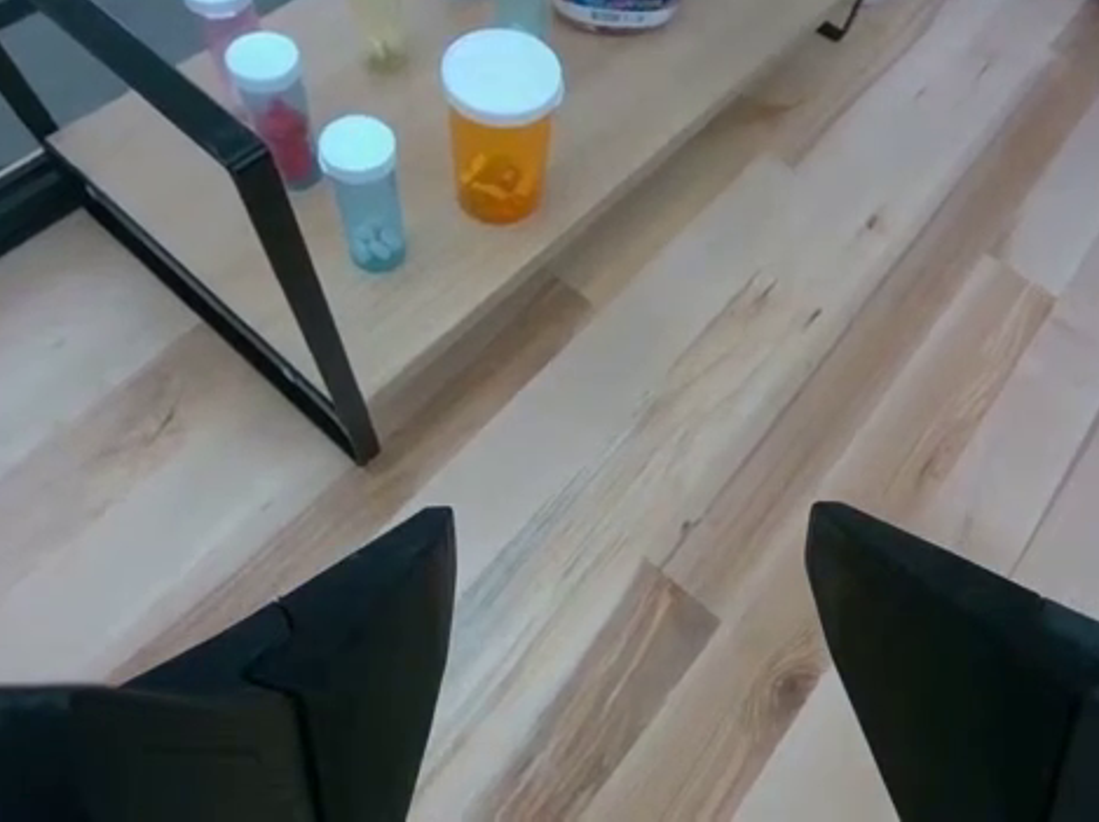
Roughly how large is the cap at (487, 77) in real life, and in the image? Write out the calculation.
Real size ≈ 4.4 cm
Opposite edges: (444, 77), (561, 77)
Size in the image = 561 - 444 = 117 px
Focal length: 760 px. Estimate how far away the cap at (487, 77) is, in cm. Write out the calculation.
Depth = focal length * real size / size in the image = 760 * 4.4 / 117 = 28.6 cm
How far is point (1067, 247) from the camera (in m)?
0.423
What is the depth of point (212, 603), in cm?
29.6
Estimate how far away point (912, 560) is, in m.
0.084
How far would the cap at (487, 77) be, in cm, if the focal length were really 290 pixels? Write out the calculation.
Depth = focal length * real size / size in the image = 290 * 4.4 / 117 = 10.9 cm
